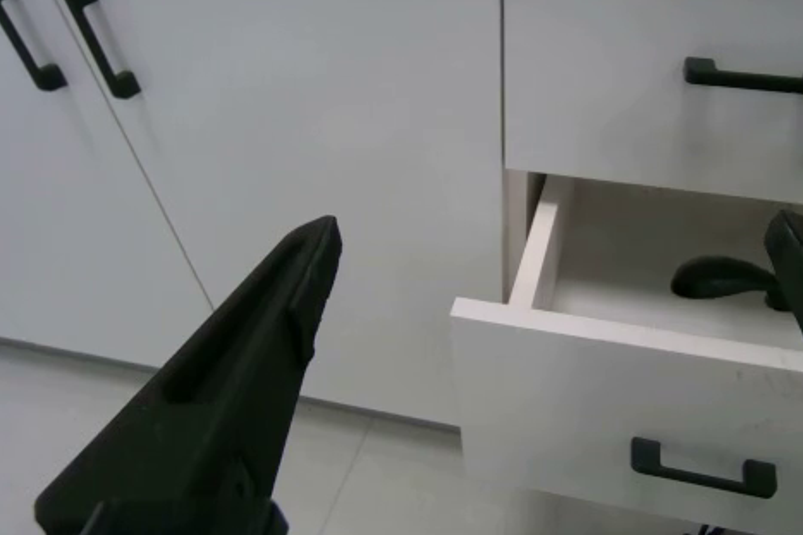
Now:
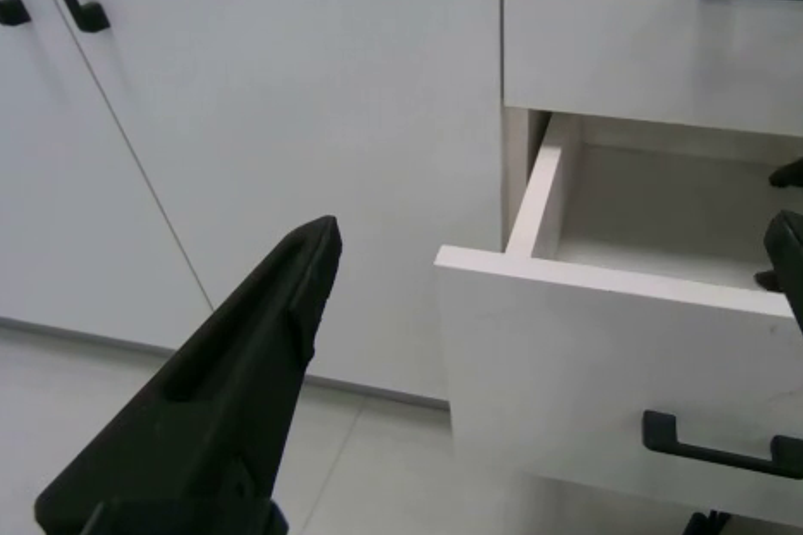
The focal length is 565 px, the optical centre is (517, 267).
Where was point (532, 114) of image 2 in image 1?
[530, 175]
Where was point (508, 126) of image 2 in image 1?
[508, 185]
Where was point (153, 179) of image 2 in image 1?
[176, 223]
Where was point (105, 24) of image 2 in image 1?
[137, 90]
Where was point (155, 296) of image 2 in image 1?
[173, 325]
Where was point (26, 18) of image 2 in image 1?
[63, 82]
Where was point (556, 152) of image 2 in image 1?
[553, 208]
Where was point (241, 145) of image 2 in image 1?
[260, 196]
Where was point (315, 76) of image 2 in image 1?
[331, 140]
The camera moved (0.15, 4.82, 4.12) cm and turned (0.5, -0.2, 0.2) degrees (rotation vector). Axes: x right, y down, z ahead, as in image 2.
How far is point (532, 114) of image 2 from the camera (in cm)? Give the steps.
In image 1: (530, 175)
Lens distortion: small
Without the rotation = (530, 175) rotated by (-0.5, 0.2, -0.2) degrees = (532, 180)
Parallax in y = 180 − 114 = 66 px
Pixels from centre = 180 − 267 = -87 px
Depth = (focal length × move down − pixels from centre × move ahead) / parallax = (565 × 4.82 − (-87) × 4.12) / 66 = (2723.3 − (-358.44)) / 66 = 3081.74 / 66 = 46.7 cm
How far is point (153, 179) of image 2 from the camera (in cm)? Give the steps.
In image 1: (176, 223)
Lens distortion: small
Without the rotation = (176, 223) rotated by (-0.5, 0.2, -0.2) degrees = (179, 229)
Parallax in y = 229 − 179 = 50 px
Pixels from centre = 229 − 267 = -38 px
Depth = (focal length × move down − pixels from centre × move ahead) / parallax = (565 × 4.82 − (-38) × 4.12) / 50 = (2723.3 − (-156.56)) / 50 = 2879.86 / 50 = 57.6 cm
